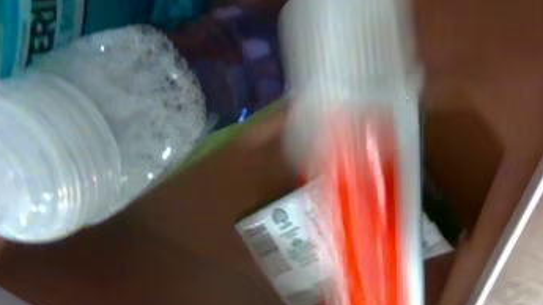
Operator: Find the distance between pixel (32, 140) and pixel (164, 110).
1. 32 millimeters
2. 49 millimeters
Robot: 1
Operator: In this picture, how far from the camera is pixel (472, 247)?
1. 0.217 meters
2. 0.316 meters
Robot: 1
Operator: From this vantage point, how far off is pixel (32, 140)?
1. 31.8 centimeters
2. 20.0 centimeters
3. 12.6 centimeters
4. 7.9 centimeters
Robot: 3
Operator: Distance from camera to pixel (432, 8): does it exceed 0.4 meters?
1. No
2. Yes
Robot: 1
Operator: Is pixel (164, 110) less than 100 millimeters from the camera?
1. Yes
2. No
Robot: 2
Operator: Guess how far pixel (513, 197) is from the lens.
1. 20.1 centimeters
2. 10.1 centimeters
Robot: 1
